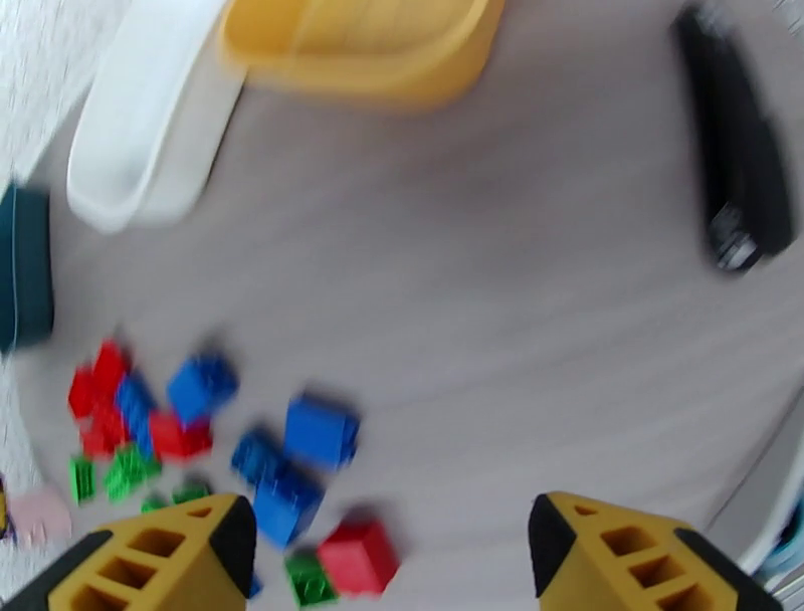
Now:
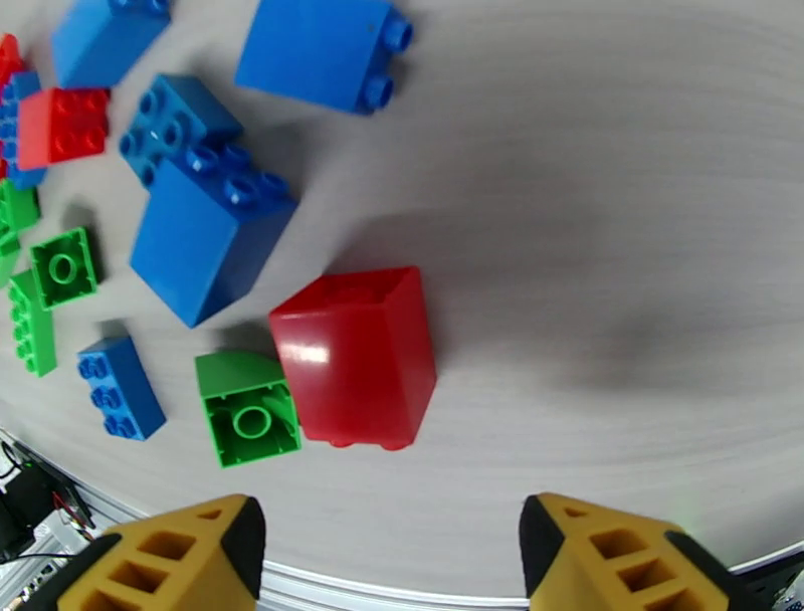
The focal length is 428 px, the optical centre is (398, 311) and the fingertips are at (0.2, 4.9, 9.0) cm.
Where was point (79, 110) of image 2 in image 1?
[194, 432]
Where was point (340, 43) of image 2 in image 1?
[327, 438]
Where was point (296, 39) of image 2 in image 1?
[308, 434]
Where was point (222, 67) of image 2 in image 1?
[274, 427]
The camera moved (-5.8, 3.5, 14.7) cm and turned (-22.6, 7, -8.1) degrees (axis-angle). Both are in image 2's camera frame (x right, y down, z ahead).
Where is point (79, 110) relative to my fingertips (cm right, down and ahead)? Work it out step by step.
Same point in image 1: (194, 432)
Lens distortion: too large to triangulate
Depth ≈ 11.1 cm
Right of the camera ≈ -12.4 cm
Down from the camera ≈ -7.8 cm
Offset = (right, down, depth) - fingertips = (-12.4, -7.8, 11.1) - (0.2, 4.9, 9.0) = (-12.6, -12.7, 2.1) cm
Between the fingers? no
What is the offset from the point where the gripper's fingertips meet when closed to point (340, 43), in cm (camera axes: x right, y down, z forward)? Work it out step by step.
Same point in image 1: (327, 438)
Lens distortion: too large to triangulate
Depth ≈ 8.5 cm
Right of the camera ≈ -1.4 cm
Down from the camera ≈ -6.4 cm
Offset = (right, down, depth) - fingertips = (-1.4, -6.4, 8.5) - (0.2, 4.9, 9.0) = (-1.6, -11.3, -0.5) cm
Between the fingers? no
